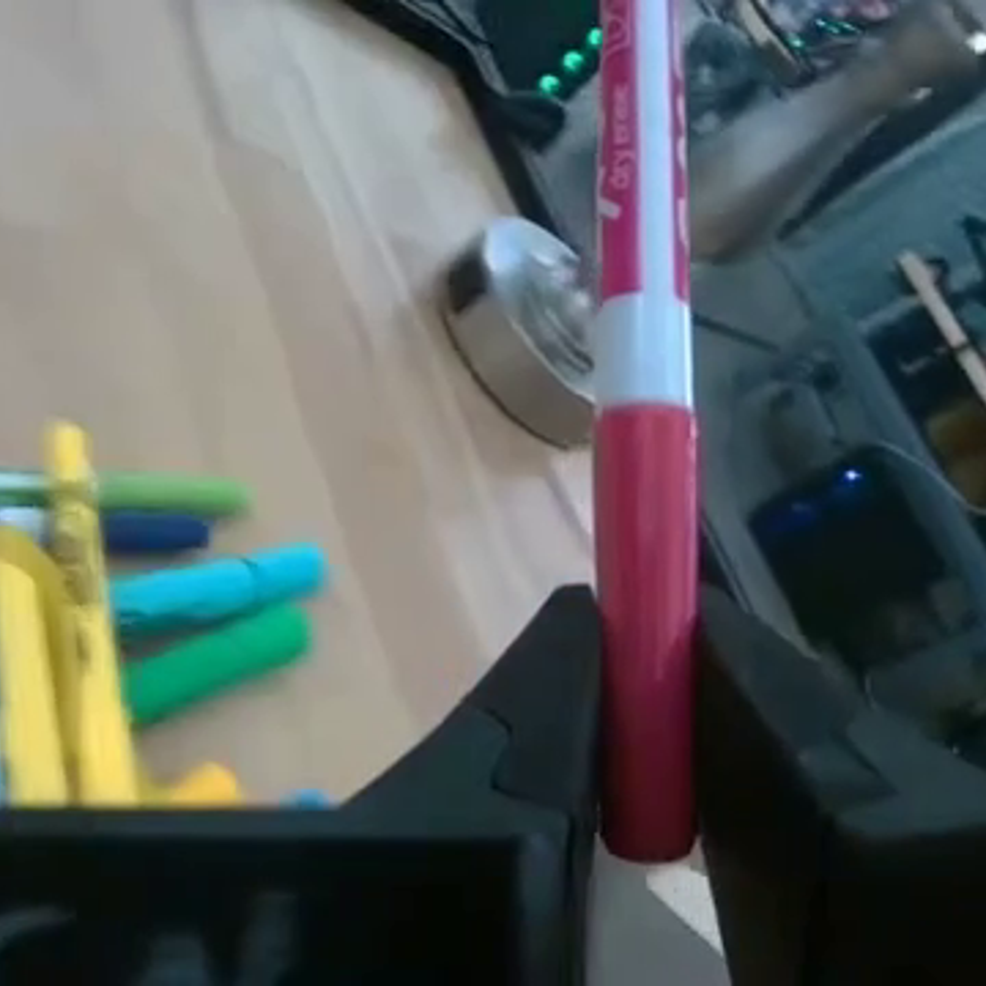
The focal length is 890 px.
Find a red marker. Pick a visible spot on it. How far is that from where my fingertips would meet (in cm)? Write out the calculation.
Where the fingertips would meet: pixel (641, 646), depth ~ 10.9 cm
Red marker: pixel (634, 357), depth ~ 9.8 cm
Ahead = object depth - fingertip depth = 9.8 - 10.9 = -1.1 cm
Right of the fingertips ~ -0.2 cm
Down from the fingertips ~ -3.4 cm
Straight-line distance = sqrt(ahead**2 + right**2 + down**2) = sqrt((-1.1)**2 + (-0.2)**2 + (-3.4)**2) = 3.6 cm
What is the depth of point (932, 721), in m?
3.039
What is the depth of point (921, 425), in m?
2.746
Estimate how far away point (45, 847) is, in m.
0.034
